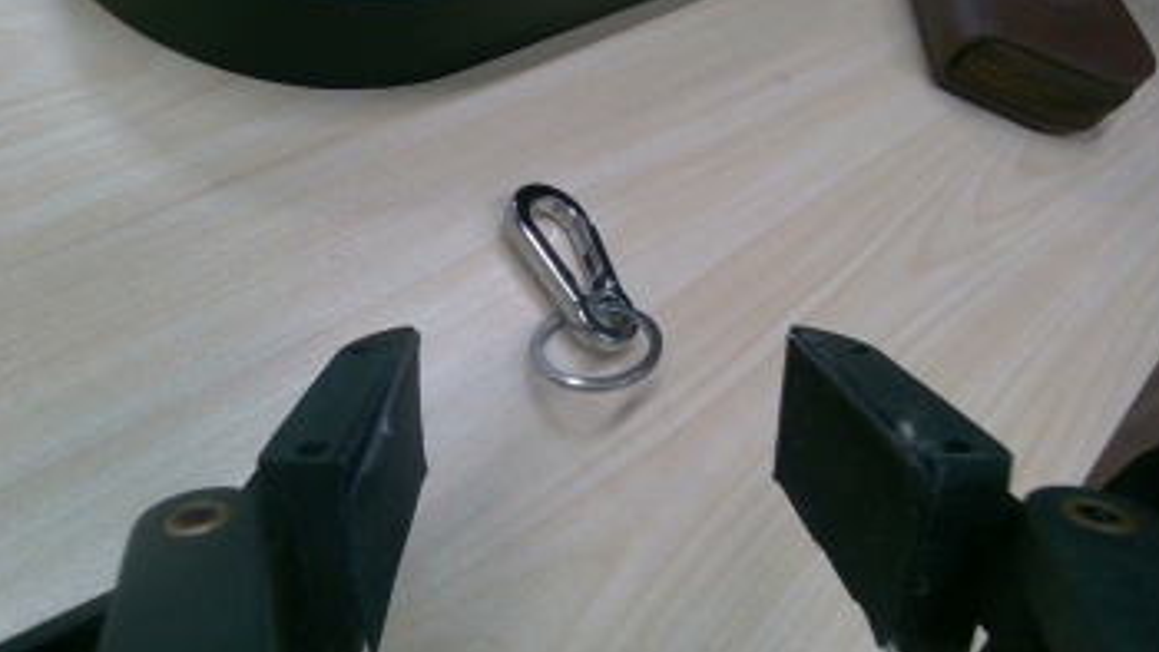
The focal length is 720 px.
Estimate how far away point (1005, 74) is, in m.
0.260
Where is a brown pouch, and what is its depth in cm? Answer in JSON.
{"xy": [1038, 47], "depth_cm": 25.4}
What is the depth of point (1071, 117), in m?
0.269
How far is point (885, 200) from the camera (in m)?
0.232
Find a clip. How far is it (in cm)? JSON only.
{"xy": [597, 312], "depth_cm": 17.5}
